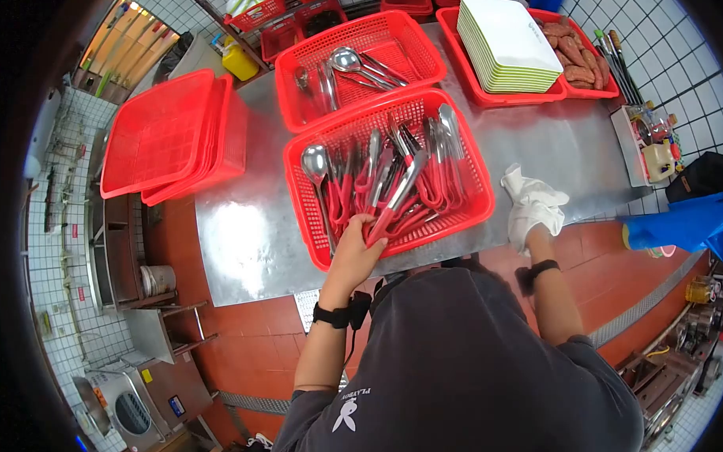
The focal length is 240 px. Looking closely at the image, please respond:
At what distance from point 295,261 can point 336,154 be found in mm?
322

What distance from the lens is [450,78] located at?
2.002 feet

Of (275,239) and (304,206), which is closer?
(304,206)

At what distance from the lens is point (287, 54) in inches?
23.42

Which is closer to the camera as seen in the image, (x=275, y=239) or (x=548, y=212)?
(x=548, y=212)

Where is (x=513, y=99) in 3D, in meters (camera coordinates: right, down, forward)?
(0.384, -0.340, 0.476)

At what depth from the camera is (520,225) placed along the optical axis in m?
0.503

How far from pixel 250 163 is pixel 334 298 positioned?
1.924 ft

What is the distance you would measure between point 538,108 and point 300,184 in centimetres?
71.1

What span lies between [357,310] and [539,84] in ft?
2.297

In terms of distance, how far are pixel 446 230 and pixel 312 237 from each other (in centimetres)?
29.8

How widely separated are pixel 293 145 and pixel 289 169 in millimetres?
64

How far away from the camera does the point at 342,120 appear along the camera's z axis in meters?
0.562

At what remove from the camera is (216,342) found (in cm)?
178.7

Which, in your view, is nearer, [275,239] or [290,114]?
[290,114]

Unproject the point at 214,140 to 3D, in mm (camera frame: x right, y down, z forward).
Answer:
(-414, -238, 558)

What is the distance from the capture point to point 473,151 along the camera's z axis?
1.577 ft

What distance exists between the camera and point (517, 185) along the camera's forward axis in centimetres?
53.3

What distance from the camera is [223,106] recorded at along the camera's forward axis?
1.861 feet

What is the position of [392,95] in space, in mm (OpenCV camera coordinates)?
(68, -326, 540)

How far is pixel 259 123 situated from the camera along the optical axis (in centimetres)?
77.3
